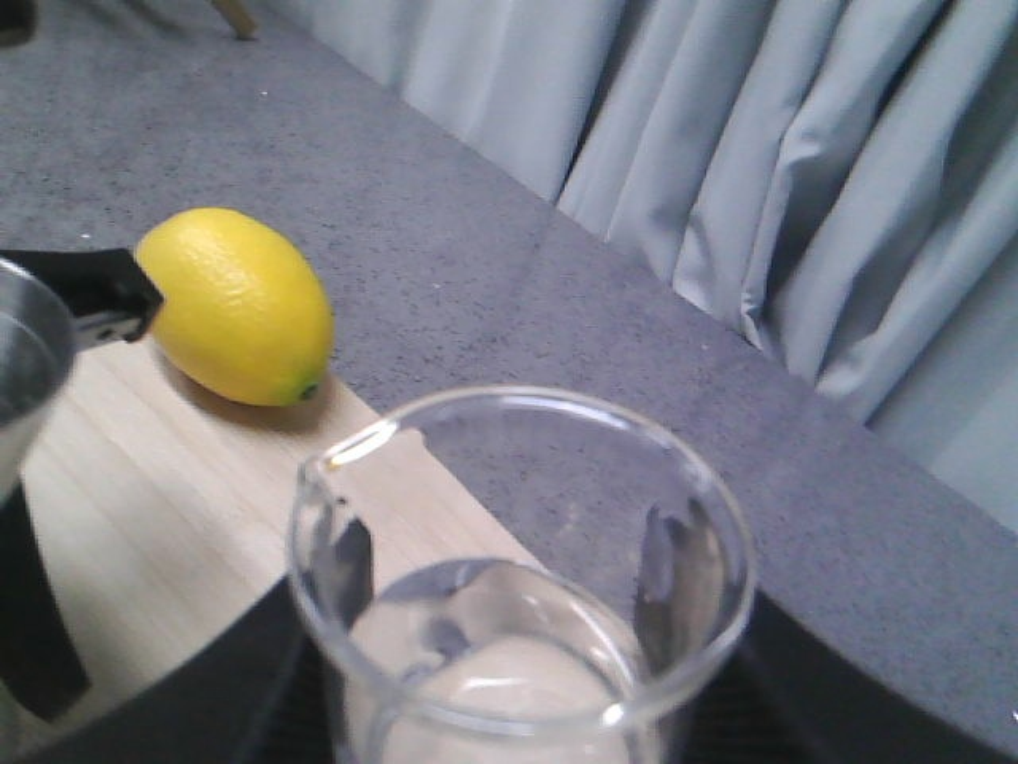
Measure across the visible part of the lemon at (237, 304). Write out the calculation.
True size ≈ 7.6 cm
Endpoints: (217, 208), (258, 404)
Size in the image = √((258 − 217)² + (404 − 208)²) = 200 px
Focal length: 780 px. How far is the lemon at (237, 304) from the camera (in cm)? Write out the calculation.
Distance from the camera = focal length × true size ÷ size in the image = 780 × 7.6 ÷ 200 = 29.6 cm
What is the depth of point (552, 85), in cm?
61.3
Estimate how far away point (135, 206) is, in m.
0.428
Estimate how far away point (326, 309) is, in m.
0.298
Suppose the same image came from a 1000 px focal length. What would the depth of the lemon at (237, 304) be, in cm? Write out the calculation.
Distance from the camera = focal length × true size ÷ size in the image = 1000 × 7.6 ÷ 200 = 38.0 cm
